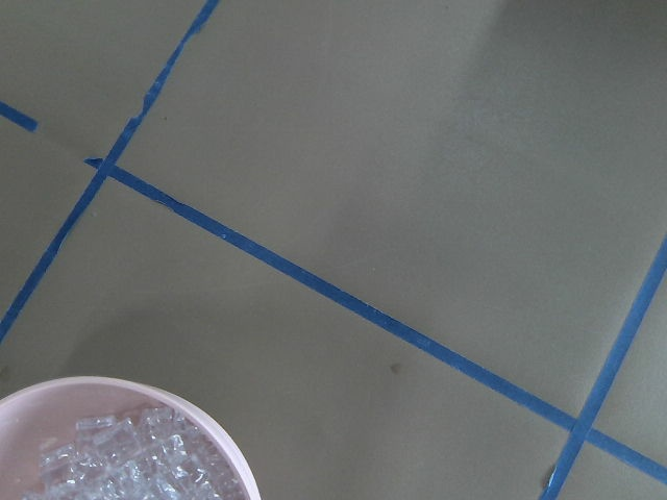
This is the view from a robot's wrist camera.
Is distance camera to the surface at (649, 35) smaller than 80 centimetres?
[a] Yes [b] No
a
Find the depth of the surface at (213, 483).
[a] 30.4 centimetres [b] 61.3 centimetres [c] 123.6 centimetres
a
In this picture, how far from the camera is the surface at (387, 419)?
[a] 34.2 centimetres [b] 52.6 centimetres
a
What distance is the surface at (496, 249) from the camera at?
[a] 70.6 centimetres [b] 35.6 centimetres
b
